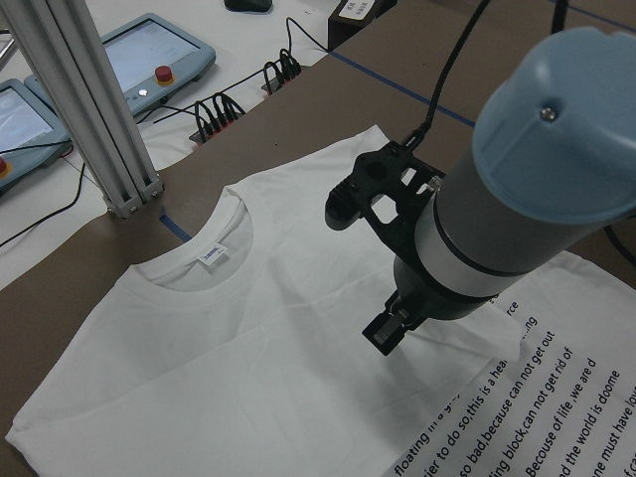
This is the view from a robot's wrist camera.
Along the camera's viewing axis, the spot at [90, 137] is 0.48 meters out.
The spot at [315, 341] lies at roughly 0.48 meters from the camera.
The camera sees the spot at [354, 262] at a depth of 0.53 meters.
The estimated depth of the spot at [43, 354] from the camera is 0.47 meters.
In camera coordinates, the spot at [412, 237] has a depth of 0.30 meters.
